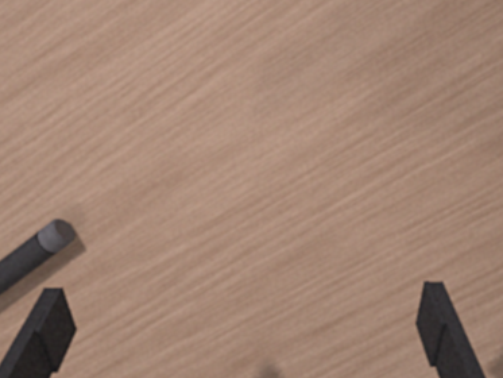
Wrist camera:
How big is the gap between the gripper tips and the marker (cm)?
15.4 centimeters.

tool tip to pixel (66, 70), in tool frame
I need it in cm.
Left: 9.5 centimeters, up: 2.9 centimeters and forward: 12.8 centimeters.

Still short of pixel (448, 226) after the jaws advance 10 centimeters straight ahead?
No.

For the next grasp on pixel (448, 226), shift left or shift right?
Right.

